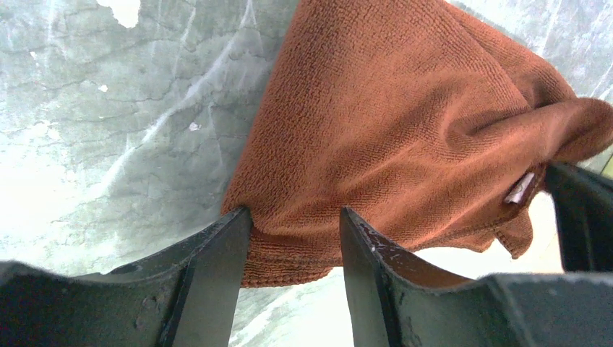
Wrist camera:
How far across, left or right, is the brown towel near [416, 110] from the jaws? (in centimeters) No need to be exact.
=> Right: 7 centimeters
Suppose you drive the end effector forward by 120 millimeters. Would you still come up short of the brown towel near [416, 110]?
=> Nope
